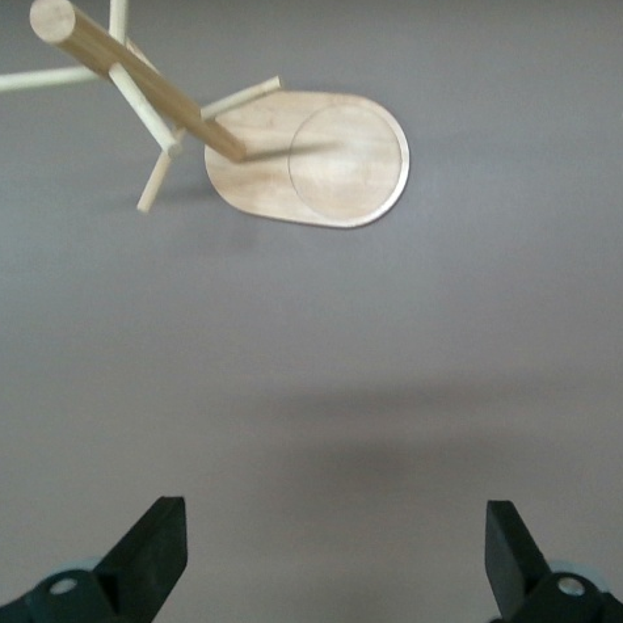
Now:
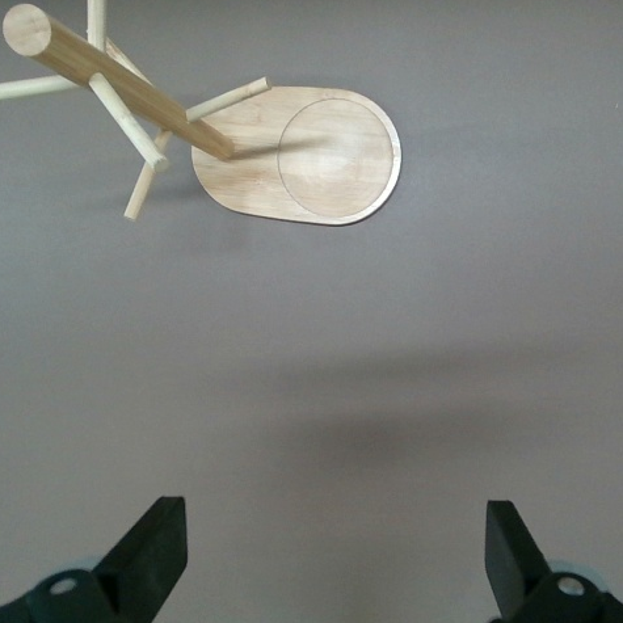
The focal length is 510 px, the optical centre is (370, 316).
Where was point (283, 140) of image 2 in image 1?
[294, 144]
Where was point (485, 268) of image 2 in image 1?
[491, 272]
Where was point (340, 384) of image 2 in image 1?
[344, 386]
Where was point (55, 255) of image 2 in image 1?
[67, 251]
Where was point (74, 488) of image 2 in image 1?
[75, 484]
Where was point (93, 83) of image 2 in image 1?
[113, 72]
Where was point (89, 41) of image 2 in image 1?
[111, 33]
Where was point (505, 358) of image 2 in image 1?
[509, 363]
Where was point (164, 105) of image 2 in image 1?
[180, 101]
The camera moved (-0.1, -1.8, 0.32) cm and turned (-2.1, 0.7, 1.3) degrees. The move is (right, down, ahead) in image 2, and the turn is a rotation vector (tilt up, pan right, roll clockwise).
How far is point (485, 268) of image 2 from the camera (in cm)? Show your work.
Same point in image 1: (491, 272)
Lens distortion: small
Without the rotation = (491, 272) rotated by (2.1, -0.7, -1.3) degrees = (484, 251)
Disparity in y = 251 − 268 = -17 px
Pixels from centre = 251 − 316 = -65 px
Depth = (focal length × move down − pixels from centre × move ahead) / disparity = (510 × (-1.8) − (-65) × 0.32) / (-17) = (-918 − (-20.8)) / (-17) = -897.2 / (-17) = 52.8 cm
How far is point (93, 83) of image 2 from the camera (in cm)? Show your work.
Same point in image 1: (113, 72)
Lens distortion: small
Without the rotation = (113, 72) rotated by (2.1, -0.7, -1.3) degrees = (94, 53)
Disparity in y = 53 − 83 = -30 px
Pixels from centre = 53 − 316 = -263 px
Depth = (focal length × move down − pixels from centre × move ahead) / disparity = (510 × (-1.8) − (-263) × 0.32) / (-30) = (-918 − (-84.16)) / (-30) = -833.84 / (-30) = 27.8 cm
